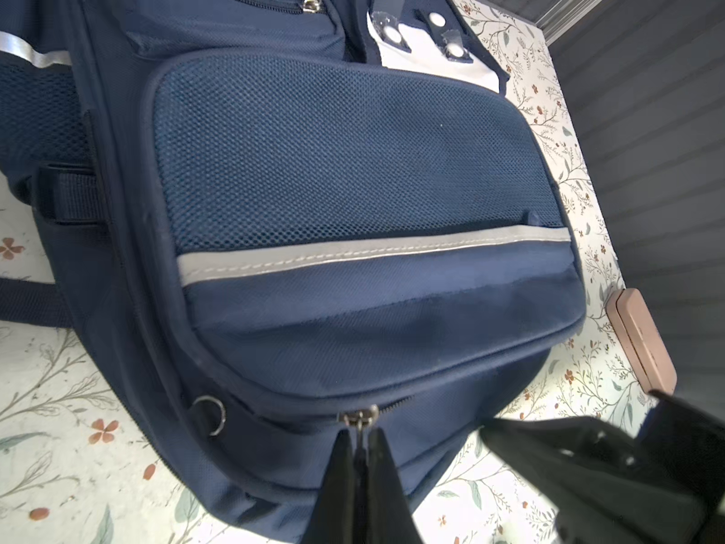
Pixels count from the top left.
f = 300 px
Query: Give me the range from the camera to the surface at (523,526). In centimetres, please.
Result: 32.9 cm
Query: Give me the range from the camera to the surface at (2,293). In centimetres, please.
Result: 16.8 cm
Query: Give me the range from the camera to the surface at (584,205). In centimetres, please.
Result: 54.5 cm
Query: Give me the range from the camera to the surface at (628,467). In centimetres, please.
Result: 13.9 cm
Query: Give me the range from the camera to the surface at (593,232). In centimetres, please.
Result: 54.2 cm
